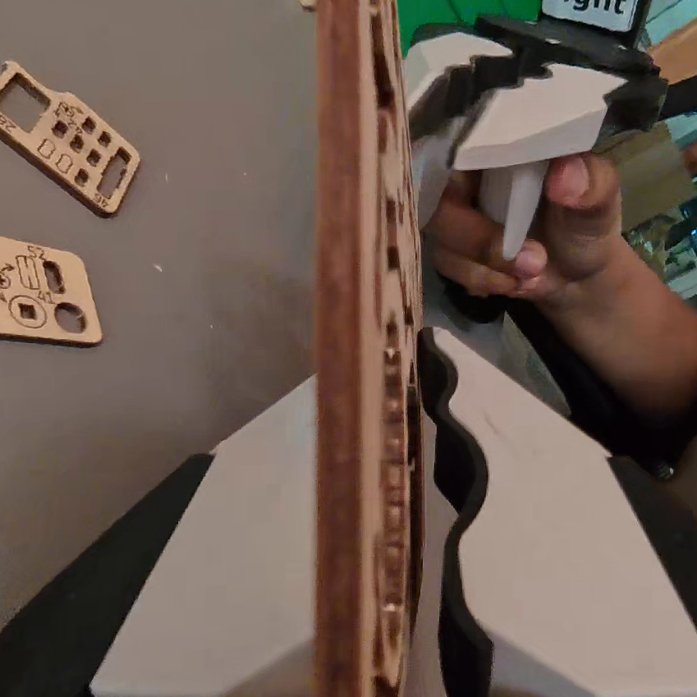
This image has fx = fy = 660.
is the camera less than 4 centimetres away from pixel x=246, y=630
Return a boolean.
False

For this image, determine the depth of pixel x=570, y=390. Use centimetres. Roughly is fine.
40 centimetres

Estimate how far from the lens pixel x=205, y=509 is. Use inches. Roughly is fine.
3 inches

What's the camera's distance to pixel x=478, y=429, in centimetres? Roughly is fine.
10 centimetres

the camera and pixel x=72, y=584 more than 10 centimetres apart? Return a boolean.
False

